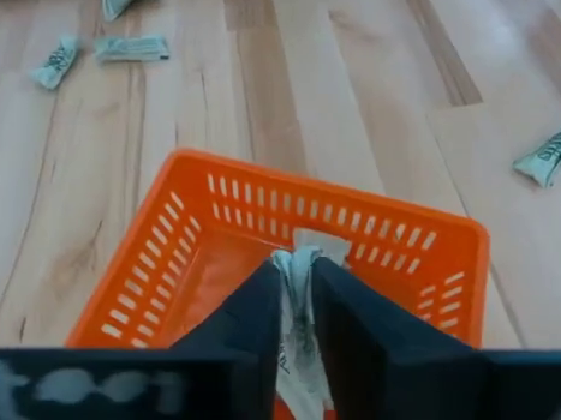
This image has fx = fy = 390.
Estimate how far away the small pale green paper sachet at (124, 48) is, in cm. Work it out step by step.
Physical span ≈ 6.0 cm
Edges: (95, 49), (167, 47)
Span in pixels = sqrt((167 - 95)^2 + (49 - 47)^2) = 72 px
Distance from the camera = focal length * physical span / span in pixels = 390 * 6.0 / 72 = 32.5 cm
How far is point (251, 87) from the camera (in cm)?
29.5
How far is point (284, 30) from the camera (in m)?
0.33
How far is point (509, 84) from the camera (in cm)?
27.9
